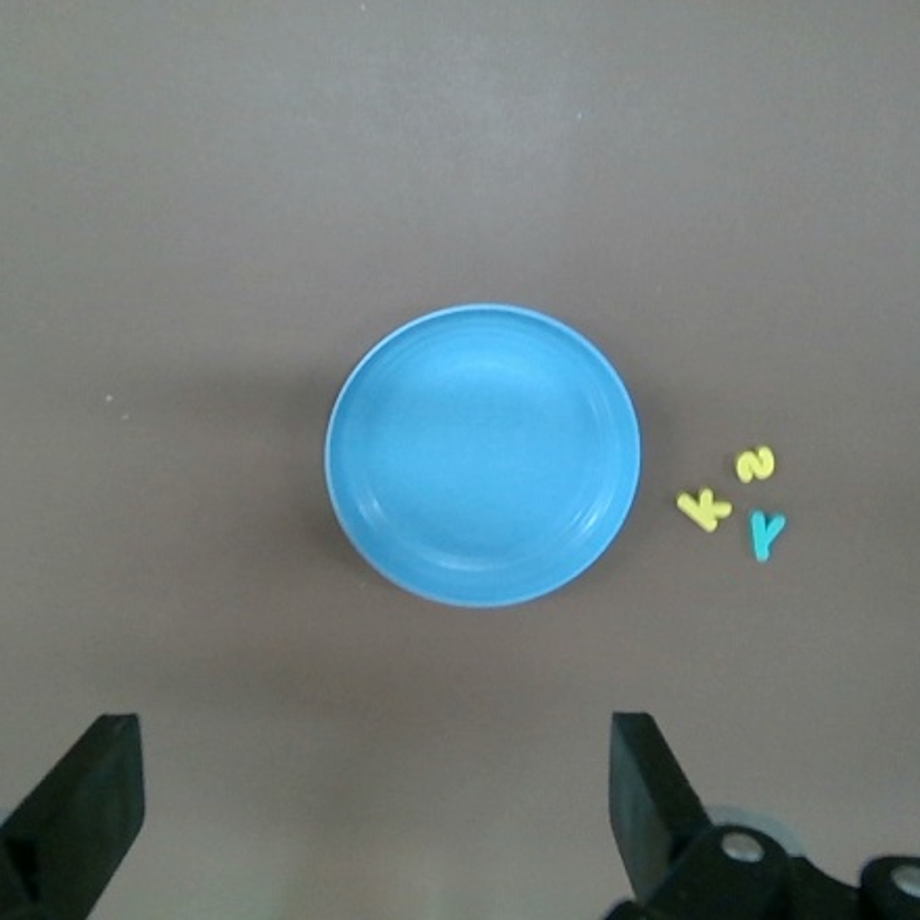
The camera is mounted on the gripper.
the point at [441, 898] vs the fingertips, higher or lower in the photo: lower
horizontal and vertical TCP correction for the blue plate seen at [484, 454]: right: 1.8 inches / up: 0.5 inches
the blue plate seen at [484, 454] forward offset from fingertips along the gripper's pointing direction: 14.5 inches
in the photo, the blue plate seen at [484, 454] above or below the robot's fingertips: above
